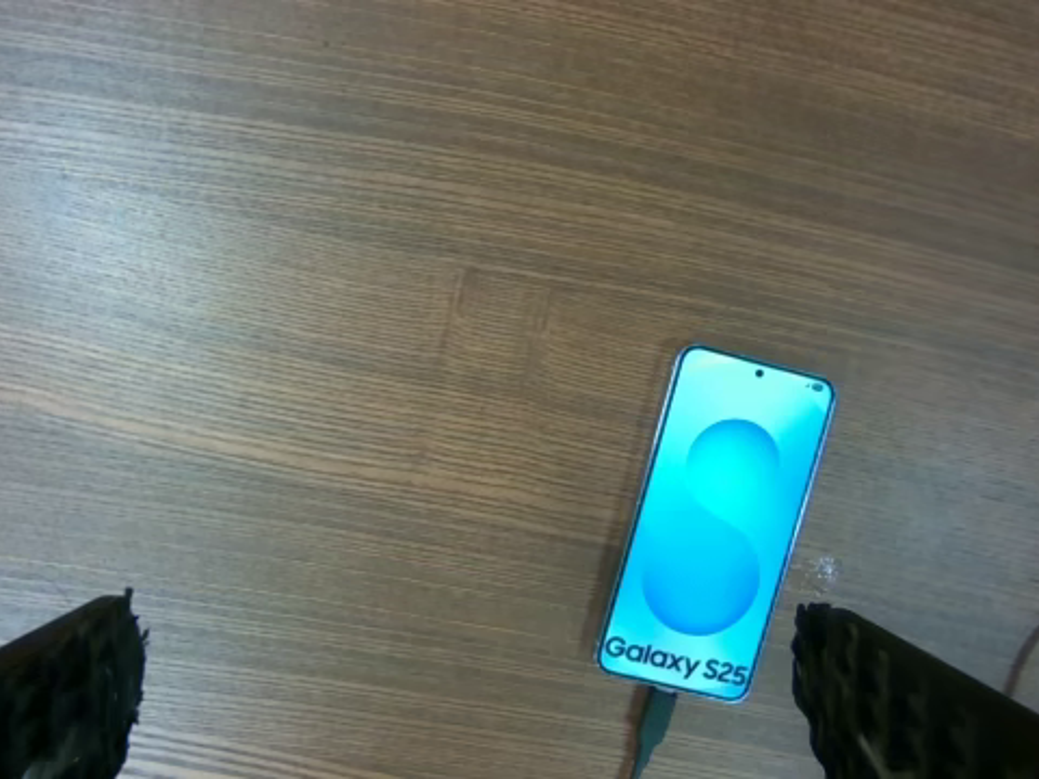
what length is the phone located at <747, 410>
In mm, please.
145 millimeters
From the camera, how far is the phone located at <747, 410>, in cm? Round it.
30 centimeters
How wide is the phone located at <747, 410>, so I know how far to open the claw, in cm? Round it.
7 centimeters
